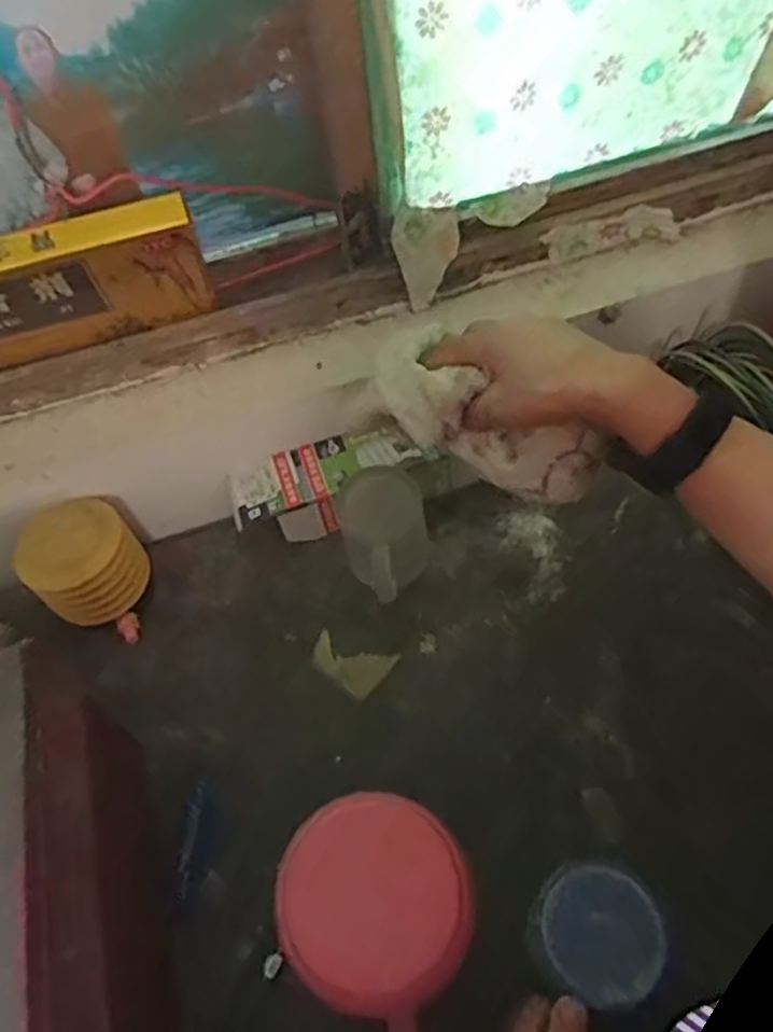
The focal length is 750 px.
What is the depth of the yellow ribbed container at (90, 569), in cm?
67.1
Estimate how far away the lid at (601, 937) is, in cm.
44.1
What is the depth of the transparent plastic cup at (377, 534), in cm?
66.1
